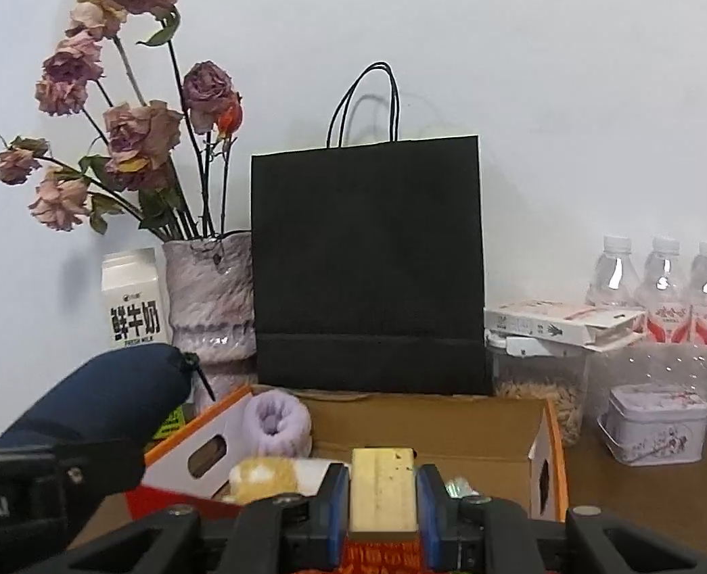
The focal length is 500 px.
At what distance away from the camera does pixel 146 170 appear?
1.592 feet

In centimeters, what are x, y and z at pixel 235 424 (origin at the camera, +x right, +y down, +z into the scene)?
(-12.6, 14.2, 50.8)

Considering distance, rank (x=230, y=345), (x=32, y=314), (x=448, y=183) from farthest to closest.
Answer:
(x=32, y=314) > (x=230, y=345) > (x=448, y=183)

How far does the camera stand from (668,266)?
20.11 inches

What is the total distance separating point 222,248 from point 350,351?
0.186 meters

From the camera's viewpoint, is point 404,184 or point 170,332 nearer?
point 404,184

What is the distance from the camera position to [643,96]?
505mm

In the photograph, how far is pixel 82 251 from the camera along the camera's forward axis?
771 millimetres

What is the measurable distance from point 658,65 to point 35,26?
3.438 feet

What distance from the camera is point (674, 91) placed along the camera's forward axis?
49.1 cm

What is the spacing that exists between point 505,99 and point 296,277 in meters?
0.326

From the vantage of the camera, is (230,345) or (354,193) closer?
(354,193)

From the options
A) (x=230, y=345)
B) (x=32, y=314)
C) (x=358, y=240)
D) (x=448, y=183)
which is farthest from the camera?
(x=32, y=314)

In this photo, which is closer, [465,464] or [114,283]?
[465,464]

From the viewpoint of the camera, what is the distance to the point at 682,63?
0.480 meters

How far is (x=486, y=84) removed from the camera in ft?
1.842

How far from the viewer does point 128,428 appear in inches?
6.65

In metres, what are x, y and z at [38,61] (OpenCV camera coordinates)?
(-0.598, -0.452, 0.752)

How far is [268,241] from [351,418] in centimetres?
21.4

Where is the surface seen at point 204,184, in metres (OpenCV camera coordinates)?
(-0.164, -0.116, 0.533)

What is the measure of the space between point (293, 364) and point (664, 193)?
19.17 inches

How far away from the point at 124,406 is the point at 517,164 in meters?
0.520

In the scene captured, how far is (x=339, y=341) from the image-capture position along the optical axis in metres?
0.539
